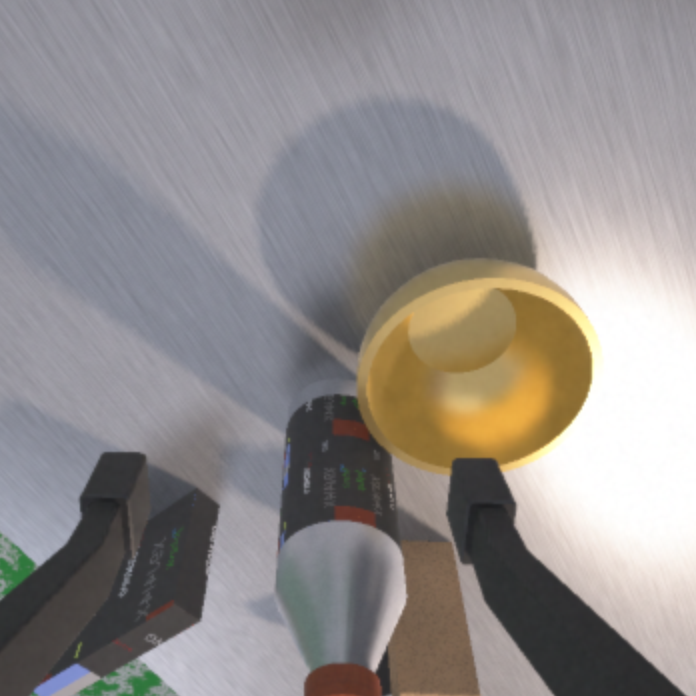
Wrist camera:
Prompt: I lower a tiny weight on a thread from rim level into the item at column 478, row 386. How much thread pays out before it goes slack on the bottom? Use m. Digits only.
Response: 0.051

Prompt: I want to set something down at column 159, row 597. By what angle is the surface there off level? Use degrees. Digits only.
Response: 90

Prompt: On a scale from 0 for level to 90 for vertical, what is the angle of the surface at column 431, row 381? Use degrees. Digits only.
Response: 42

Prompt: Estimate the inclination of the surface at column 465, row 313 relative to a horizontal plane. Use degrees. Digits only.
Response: 0

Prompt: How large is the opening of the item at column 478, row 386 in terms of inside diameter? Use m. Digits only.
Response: 0.105

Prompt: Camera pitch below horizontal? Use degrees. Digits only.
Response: 57

